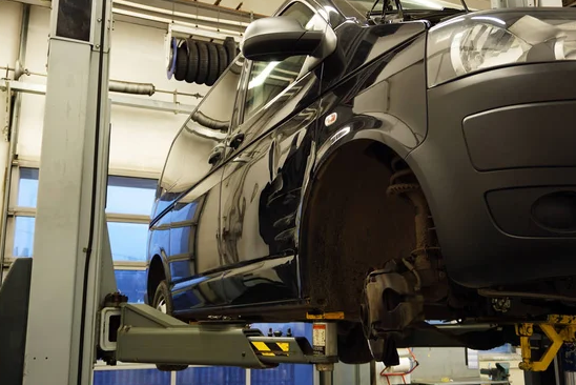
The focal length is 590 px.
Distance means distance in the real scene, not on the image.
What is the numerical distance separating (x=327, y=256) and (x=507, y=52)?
2.88ft

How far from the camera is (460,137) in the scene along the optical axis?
4.20ft

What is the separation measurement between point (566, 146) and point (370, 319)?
2.26ft

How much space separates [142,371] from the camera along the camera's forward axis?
6.08 metres

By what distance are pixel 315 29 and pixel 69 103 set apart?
0.91 metres

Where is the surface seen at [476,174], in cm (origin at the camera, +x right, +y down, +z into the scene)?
(40, -4, 126)

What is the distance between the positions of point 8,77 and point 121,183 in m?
1.55

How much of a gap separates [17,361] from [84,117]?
86cm

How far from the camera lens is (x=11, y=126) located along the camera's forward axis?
597 centimetres

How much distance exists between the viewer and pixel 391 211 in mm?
1942

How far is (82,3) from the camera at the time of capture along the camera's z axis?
2.26 metres

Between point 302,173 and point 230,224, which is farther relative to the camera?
point 230,224

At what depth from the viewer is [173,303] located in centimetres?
316

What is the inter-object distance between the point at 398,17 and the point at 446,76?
54 centimetres

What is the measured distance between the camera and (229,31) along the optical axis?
21.0ft

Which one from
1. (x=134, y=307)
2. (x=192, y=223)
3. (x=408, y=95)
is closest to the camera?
(x=408, y=95)

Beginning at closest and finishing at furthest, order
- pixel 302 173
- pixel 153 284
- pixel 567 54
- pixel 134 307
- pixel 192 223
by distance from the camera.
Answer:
pixel 567 54, pixel 302 173, pixel 134 307, pixel 192 223, pixel 153 284

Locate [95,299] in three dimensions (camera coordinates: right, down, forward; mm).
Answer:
(-685, 379, 2107)

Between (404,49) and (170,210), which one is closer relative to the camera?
(404,49)

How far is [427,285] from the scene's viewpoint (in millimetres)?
1564

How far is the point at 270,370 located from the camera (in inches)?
261

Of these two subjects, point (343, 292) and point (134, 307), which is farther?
point (134, 307)

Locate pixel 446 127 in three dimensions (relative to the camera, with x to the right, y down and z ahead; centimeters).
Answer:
(35, -14, 131)
